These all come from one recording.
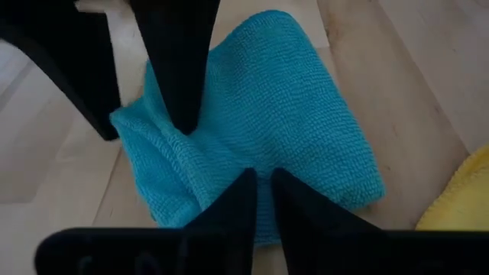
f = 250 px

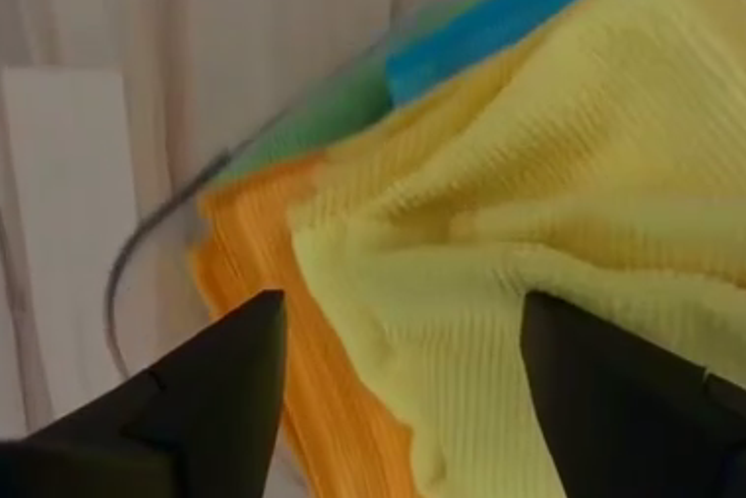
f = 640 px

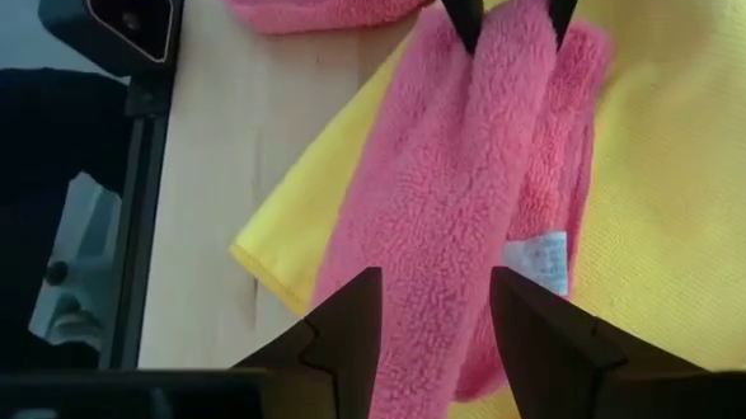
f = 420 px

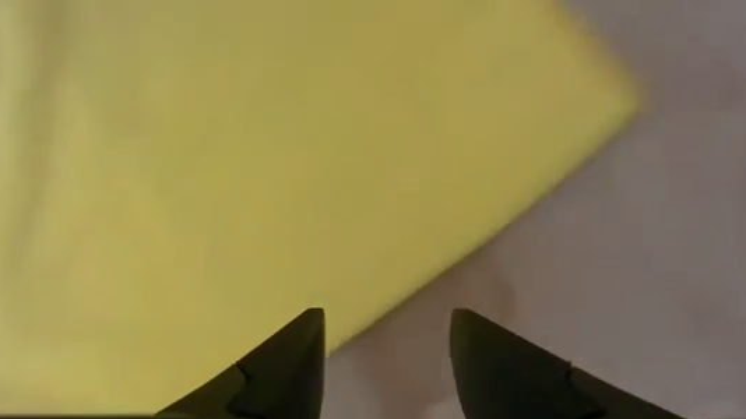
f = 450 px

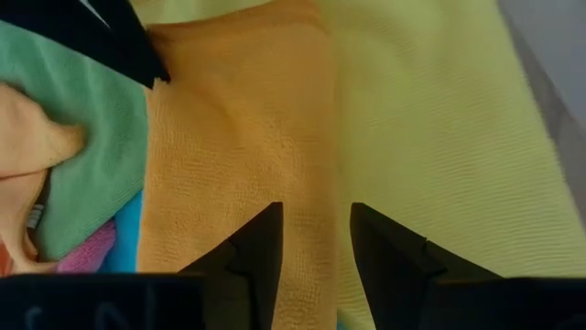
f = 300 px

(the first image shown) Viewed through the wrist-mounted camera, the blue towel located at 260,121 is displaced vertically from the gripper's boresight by 2.2 cm up.
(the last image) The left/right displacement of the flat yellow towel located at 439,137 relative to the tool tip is 5.8 cm to the right.
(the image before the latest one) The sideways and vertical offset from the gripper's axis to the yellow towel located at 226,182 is 5.9 cm to the left and 2.3 cm up.
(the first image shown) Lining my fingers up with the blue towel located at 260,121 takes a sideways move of 0.4 cm to the left.
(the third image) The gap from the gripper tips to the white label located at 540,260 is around 4.3 cm.
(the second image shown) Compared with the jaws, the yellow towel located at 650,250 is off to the right.
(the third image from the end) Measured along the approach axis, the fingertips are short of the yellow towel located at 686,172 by 5.1 cm.
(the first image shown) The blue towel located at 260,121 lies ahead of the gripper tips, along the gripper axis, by 1.9 cm.
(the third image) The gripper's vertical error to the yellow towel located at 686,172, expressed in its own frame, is 1.7 cm up.
